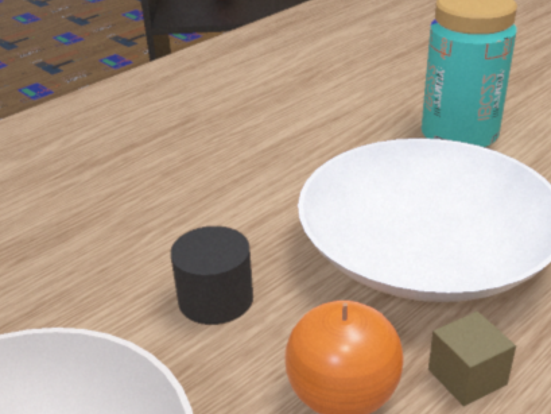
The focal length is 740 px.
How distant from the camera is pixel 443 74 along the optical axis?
0.573 m

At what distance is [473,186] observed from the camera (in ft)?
1.755

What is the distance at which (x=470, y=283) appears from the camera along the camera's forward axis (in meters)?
0.466

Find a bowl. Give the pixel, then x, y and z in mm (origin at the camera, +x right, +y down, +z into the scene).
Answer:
(433,219), at (113, 9, 525)

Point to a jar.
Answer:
[469, 66]

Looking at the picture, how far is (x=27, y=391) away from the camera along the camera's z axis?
14.74 inches

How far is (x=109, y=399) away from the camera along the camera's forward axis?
0.370 metres

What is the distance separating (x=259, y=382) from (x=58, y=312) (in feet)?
0.469

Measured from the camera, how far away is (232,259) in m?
0.438

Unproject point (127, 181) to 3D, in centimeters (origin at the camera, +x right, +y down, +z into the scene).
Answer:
(-11.8, -2.0, 59.0)

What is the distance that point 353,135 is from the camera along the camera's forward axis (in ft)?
2.087

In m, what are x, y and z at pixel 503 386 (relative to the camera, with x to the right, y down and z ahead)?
(0.125, 0.099, 0.400)

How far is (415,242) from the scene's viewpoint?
0.504m

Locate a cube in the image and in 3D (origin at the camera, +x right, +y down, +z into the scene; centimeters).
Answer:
(470, 358), at (10.1, 7.8, 37.8)
